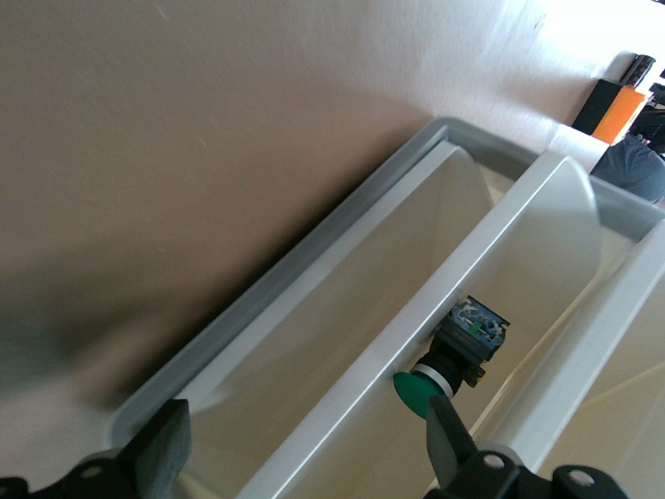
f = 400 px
The surface at column 444, row 461 and the white tray lip seen at column 416, row 333: which of them is farther from the lens?
=> the white tray lip seen at column 416, row 333
Guess how far the green-capped button seen at column 449, row 366 is from the lens.
=> 232 mm
Camera distance of the surface at column 523, row 32?
=> 299 mm
How far is the surface at column 584, row 42 from where the picture was taken?
=> 421 mm
Let me know the depth of the surface at column 157, row 19.
=> 115 mm
